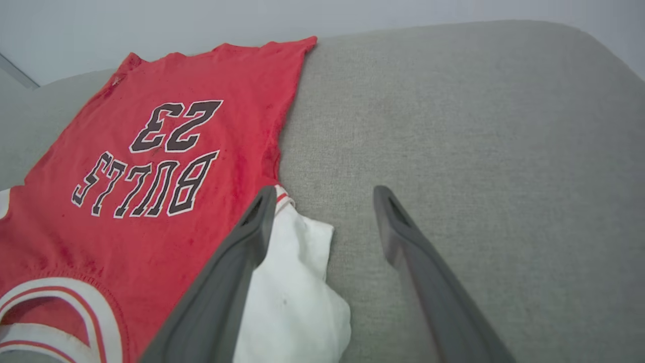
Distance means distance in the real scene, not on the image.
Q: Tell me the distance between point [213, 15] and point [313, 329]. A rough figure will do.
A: 0.65 m.
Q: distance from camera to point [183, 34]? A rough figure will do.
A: 0.59 m.
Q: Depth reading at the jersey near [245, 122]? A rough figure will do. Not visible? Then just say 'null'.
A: 0.27 m.
